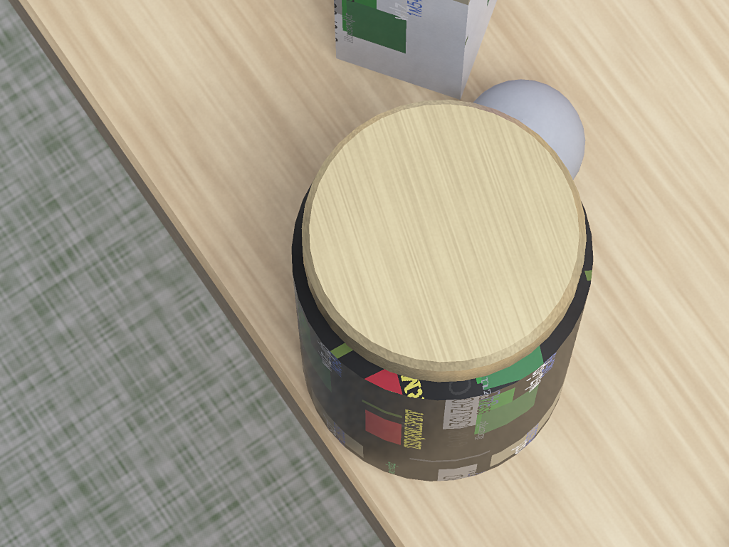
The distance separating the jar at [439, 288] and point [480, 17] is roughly six inches.
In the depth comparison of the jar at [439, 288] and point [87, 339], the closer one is the jar at [439, 288].
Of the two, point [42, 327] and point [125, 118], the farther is point [42, 327].
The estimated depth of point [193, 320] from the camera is sixty-four inches.
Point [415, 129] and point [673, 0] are seven inches apart.
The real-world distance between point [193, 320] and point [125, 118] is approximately thirty-one inches.
